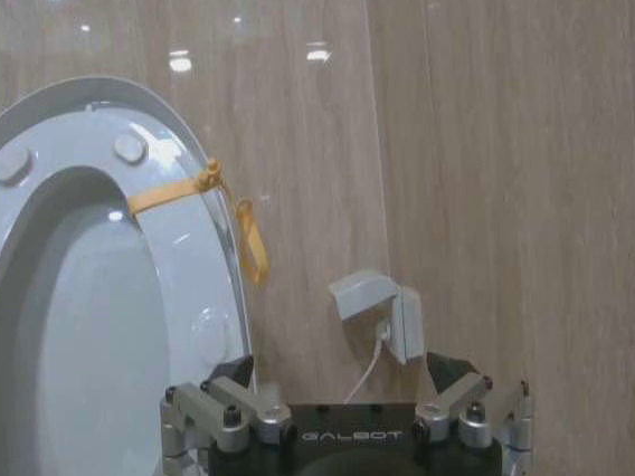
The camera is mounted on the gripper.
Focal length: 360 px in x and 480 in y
### Which object lies further away from the lens, pixel x=605, y=145 or the raised lid located at x=89, y=305?
It would be the raised lid located at x=89, y=305.

### i need the depth for the yellow strap located at x=190, y=187
I'd say 0.413 meters.

### Which would the camera see as farther away: pixel x=307, y=393 or pixel x=503, y=305?
Pixel x=307, y=393.

### Figure out whether pixel x=92, y=190 or pixel x=295, y=250 is nearer the camera.
It looks like pixel x=92, y=190 is nearer.

### Distance, the yellow strap located at x=190, y=187 to the raised lid located at x=89, y=305?
Straight line: 0.169 meters.

### Could you estimate how far pixel x=627, y=324 is from the camera?
That's 0.254 meters.

### What is the distance between pixel x=92, y=190 and pixel x=292, y=278, measured point to point?
I get 0.345 meters.

